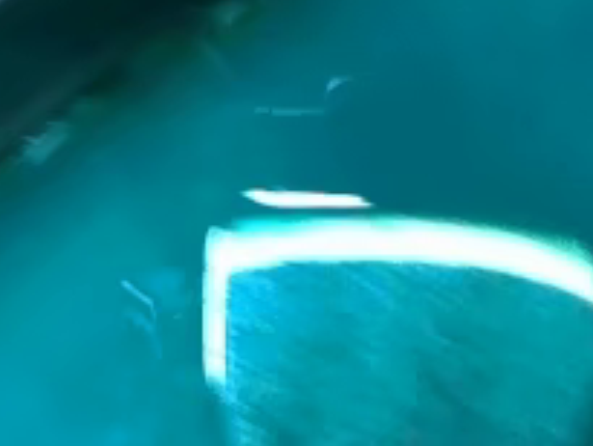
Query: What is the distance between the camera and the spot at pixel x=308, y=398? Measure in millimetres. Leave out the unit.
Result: 151
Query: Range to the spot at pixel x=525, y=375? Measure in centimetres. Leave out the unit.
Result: 14.8
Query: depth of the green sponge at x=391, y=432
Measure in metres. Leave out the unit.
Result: 0.150
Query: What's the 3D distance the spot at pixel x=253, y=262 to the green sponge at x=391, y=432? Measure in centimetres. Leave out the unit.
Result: 3.5
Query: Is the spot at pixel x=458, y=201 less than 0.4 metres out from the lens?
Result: yes
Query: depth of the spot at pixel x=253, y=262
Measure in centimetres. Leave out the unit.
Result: 15.2
